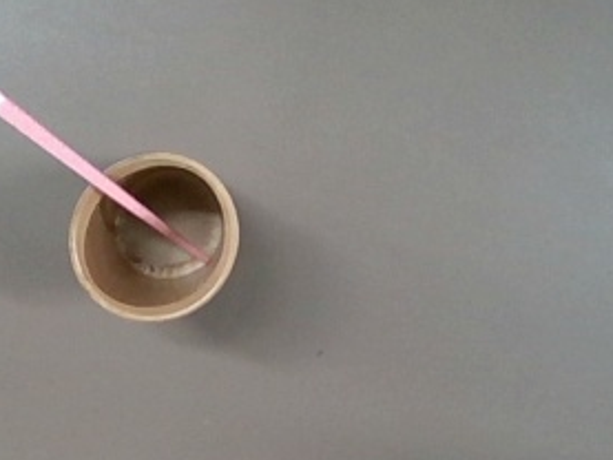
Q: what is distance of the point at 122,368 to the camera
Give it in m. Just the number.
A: 0.536
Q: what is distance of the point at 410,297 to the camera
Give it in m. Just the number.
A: 0.552
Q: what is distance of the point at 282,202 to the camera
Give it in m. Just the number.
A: 0.540
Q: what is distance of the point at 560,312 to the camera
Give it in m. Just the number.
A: 0.563
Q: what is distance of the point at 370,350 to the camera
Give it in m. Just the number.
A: 0.552
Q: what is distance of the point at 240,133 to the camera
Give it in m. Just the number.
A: 0.535
